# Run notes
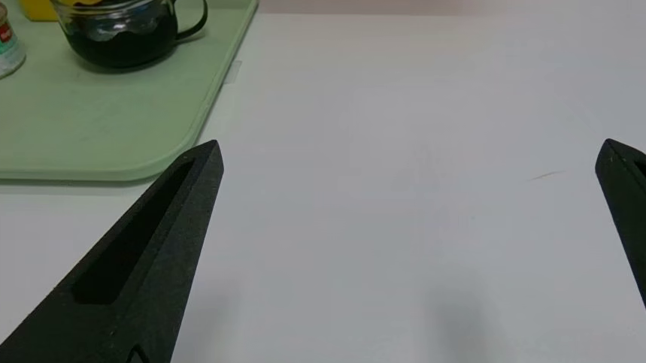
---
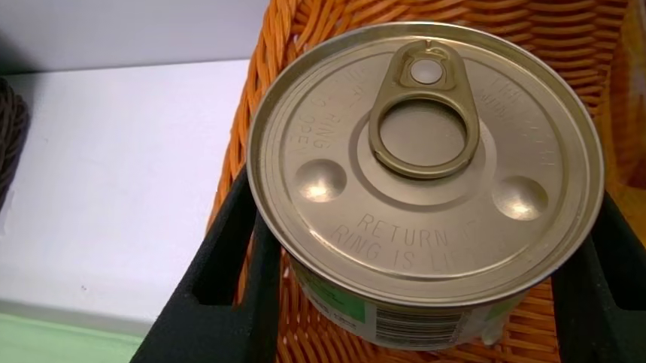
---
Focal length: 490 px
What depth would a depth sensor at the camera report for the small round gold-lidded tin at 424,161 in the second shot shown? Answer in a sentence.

The camera is separated from the small round gold-lidded tin at 424,161 in the second shot shown by 9.3 centimeters.

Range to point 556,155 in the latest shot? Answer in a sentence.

The depth at point 556,155 in the latest shot is 9.3 centimeters.

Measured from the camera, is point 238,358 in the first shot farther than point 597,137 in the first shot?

Nope.

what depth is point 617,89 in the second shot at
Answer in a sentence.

Point 617,89 in the second shot appears at a camera distance of 12.2 centimeters.

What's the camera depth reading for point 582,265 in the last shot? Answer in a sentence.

From the lens, point 582,265 in the last shot is about 8.8 centimeters away.

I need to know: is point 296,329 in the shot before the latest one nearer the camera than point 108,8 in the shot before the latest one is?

Yep.

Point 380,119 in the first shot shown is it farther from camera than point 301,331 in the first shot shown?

Yep.

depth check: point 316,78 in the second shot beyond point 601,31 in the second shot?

Nope.

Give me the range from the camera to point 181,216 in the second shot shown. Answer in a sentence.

Point 181,216 in the second shot shown appears at a camera distance of 28.4 centimeters.

